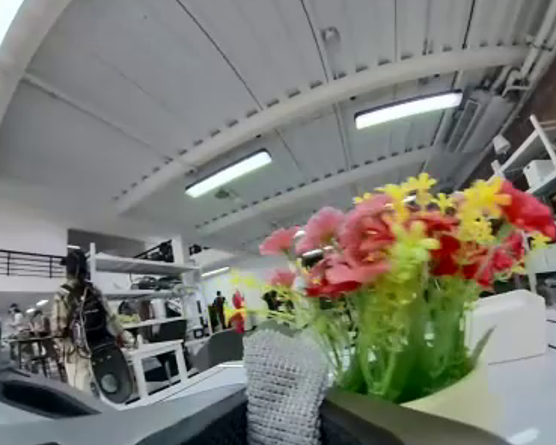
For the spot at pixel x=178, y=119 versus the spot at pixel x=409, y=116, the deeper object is the spot at pixel x=409, y=116.
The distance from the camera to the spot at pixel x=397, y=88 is 8ft.
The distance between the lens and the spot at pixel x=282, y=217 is 17ft.
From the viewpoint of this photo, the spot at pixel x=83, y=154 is 7ft away.
